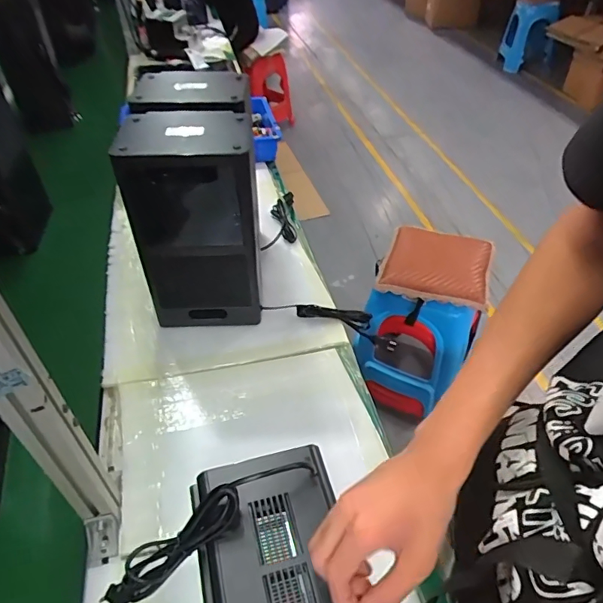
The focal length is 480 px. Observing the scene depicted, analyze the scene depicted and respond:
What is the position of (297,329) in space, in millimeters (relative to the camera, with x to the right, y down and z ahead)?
(-8, 53, 906)

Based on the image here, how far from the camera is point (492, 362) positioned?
384mm

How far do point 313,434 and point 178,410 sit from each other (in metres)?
0.22

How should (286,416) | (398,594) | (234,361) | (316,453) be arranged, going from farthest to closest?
(234,361)
(286,416)
(316,453)
(398,594)

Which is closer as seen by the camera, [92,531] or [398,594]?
[398,594]

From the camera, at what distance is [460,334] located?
1332mm

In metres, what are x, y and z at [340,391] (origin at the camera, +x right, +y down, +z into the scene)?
(0.066, 0.149, 0.796)

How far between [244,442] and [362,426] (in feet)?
0.60

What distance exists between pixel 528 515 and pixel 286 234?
0.85 meters

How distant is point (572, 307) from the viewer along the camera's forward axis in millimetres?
383

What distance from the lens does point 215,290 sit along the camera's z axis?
2.781ft

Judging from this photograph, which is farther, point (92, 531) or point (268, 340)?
point (268, 340)

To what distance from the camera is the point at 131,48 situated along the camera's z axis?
7.059ft

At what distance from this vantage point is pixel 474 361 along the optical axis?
390mm

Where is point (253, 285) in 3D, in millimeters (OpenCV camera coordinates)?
(-86, -29, 850)

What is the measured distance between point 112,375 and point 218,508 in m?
0.44

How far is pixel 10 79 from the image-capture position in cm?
136.0

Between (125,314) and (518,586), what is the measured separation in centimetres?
77.8

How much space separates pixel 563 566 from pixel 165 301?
71.2 cm

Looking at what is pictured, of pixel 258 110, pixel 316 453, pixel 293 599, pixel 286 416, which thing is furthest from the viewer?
pixel 258 110

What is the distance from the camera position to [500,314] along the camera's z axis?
15.64 inches

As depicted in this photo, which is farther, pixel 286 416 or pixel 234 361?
pixel 234 361

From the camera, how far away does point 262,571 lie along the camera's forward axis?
0.43 metres
